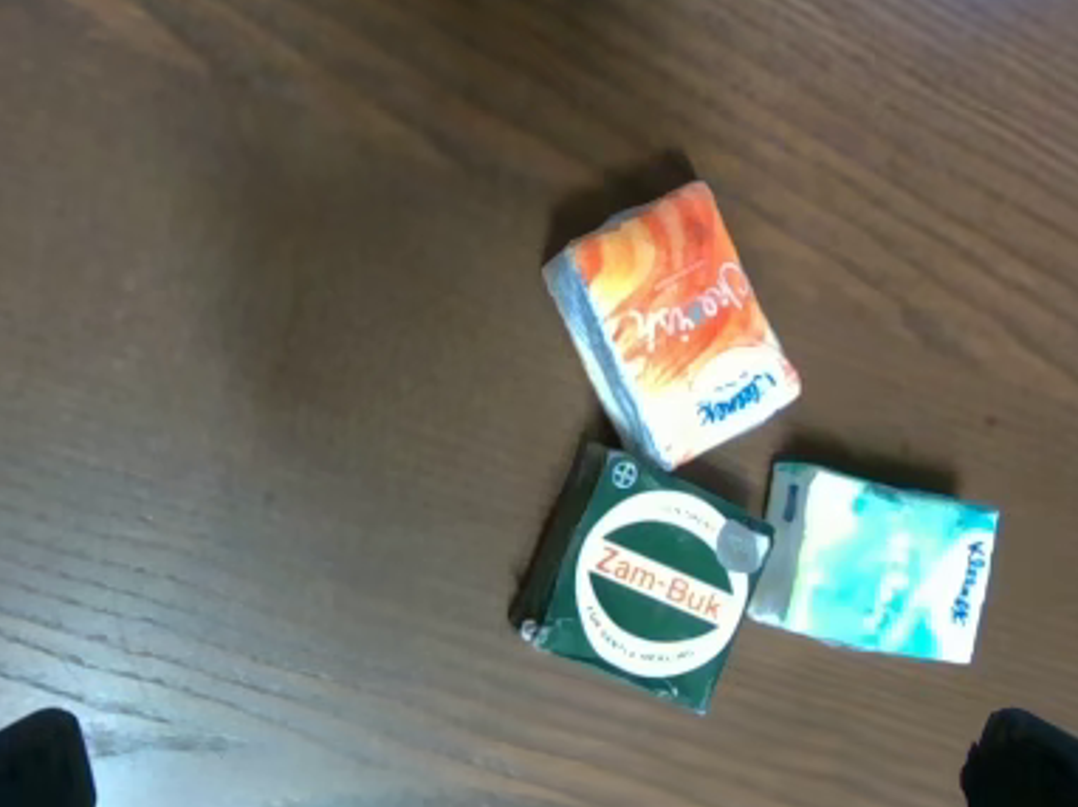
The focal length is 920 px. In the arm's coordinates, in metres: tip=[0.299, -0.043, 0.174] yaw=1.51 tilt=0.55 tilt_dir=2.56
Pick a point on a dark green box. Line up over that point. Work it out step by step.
Dark green box: pixel (647, 562)
Spot straight below the gripper: (335, 563)
Gap right in the picture ≈ 0.088 m
Gap up in the picture ≈ 0.000 m
Picture right, in the arm's axes = (cos(yaw), sin(yaw)) = (cos(1.51), sin(1.51)) = (0.061, 0.998)
Picture up, in the arm's axes = (-sin(yaw), cos(yaw)) = (-0.998, 0.061)
Move = gap right × picture right + gap up × picture up = 0.088 × (0.061, 0.998) + 0.000 × (-0.998, 0.061) = (0.005, 0.088) m
Goal = tip + move = (0.299, -0.043) + (0.005, 0.088) = (0.304, 0.045) m
Distance to move = √(0.005² + 0.088²) = 0.088 m
Lined up already (within 0.02 m)? 0.088 ≥ 0.02, so no
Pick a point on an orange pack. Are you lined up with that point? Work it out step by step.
Orange pack: pixel (647, 283)
Spot straight below the gripper: (335, 563)
Gap right in the picture ≈ 0.084 m
Gap up in the picture ≈ 0.082 m
Picture right, in the arm's axes = (cos(yaw), sin(yaw)) = (cos(1.51), sin(1.51)) = (0.061, 0.998)
Picture up, in the arm's axes = (-sin(yaw), cos(yaw)) = (-0.998, 0.061)
Move = gap right × picture right + gap up × picture up = 0.084 × (0.061, 0.998) + 0.082 × (-0.998, 0.061) = (-0.077, 0.089) m
Goal = tip + move = (0.299, -0.043) + (-0.077, 0.089) = (0.222, 0.046) m
Distance to move = √((-0.077)² + 0.089²) = 0.118 m
Lined up (within 0.02 m)? 0.118 ≥ 0.02, so no
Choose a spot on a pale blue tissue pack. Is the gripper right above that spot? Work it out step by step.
Pale blue tissue pack: pixel (873, 579)
Spot straight below the gripper: (335, 563)
Gap right in the picture ≈ 0.163 m
Gap up in the picture ≈ -0.006 m
Picture right, in the arm's axes = (cos(yaw), sin(yaw)) = (cos(1.51), sin(1.51)) = (0.061, 0.998)
Picture up, in the arm's axes = (-sin(yaw), cos(yaw)) = (-0.998, 0.061)
Move = gap right × picture right + gap up × picture up = 0.163 × (0.061, 0.998) + (-0.006) × (-0.998, 0.061) = (0.016, 0.162) m
Goal = tip + move = (0.299, -0.043) + (0.016, 0.162) = (0.315, 0.119) m
Distance to move = √(0.016² + 0.162²) = 0.163 m
Lined up (within 0.02 m)? 0.163 ≥ 0.02, so no
